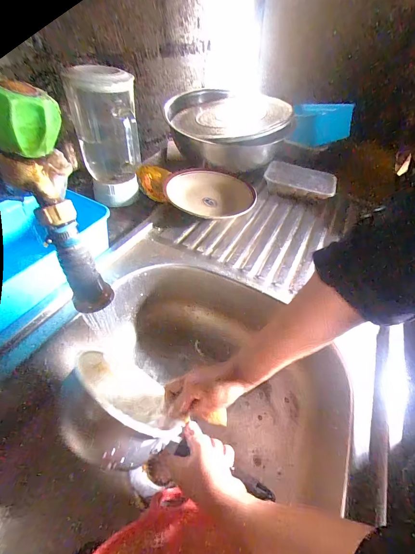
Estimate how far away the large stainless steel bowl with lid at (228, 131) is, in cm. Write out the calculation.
Edges: (163, 110), (293, 123)
Physical size: about 35.2 cm
Size in pixels = sqrt((293 - 163)^2 + (123 - 110)^2) = 131 px
Focal length: about 290 px
Depth = focal length * physical size / size in pixels = 290 * 35.2 / 131 = 77.9 cm
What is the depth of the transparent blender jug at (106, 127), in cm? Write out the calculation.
Edges: (98, 65), (110, 208)
Physical size: about 28.6 cm
Size in pixels = sqrt((110 - 98)^2 + (208 - 65)^2) = 144 px
Depth = focal length * physical size / size in pixels = 290 * 28.6 / 144 = 57.6 cm
